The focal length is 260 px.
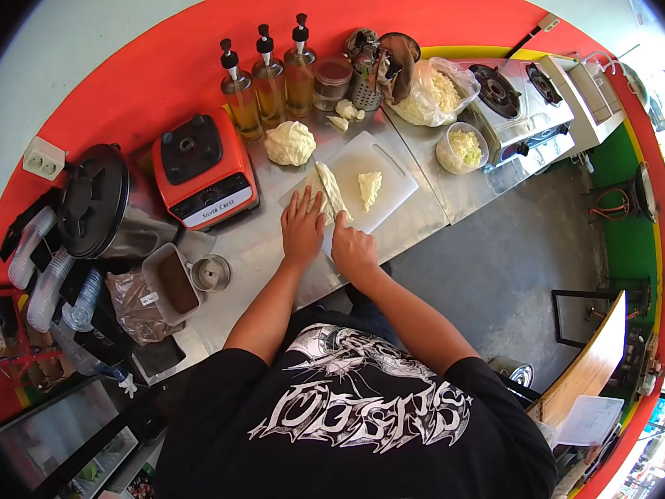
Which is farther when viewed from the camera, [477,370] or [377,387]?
[477,370]

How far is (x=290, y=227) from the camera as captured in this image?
1.881ft

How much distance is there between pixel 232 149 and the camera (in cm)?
44.5

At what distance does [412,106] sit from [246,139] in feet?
1.470

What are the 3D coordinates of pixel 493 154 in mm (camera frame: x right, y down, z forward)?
(481, -287, 616)

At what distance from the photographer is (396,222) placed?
0.683 metres

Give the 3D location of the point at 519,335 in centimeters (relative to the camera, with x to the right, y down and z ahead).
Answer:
(139.2, 63.7, 144.8)

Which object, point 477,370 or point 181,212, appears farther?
point 181,212

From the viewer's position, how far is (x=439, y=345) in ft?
1.191

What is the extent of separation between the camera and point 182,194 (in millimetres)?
429

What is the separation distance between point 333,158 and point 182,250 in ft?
1.501

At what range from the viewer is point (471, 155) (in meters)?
0.585

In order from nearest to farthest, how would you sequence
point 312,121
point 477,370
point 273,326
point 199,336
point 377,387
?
point 377,387
point 477,370
point 273,326
point 199,336
point 312,121

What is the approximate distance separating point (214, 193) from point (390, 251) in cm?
47.1

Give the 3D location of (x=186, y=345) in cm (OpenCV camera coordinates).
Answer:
(-38.9, 25.3, 56.4)

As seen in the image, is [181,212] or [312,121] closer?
[181,212]

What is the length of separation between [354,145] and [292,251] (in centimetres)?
31.5

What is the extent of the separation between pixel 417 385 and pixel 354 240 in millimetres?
297

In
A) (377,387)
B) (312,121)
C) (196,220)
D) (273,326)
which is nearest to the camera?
(377,387)

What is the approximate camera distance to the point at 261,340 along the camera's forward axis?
0.385 m

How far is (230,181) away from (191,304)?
286 millimetres

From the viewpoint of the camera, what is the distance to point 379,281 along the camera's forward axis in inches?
17.54

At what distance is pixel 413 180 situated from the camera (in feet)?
2.082
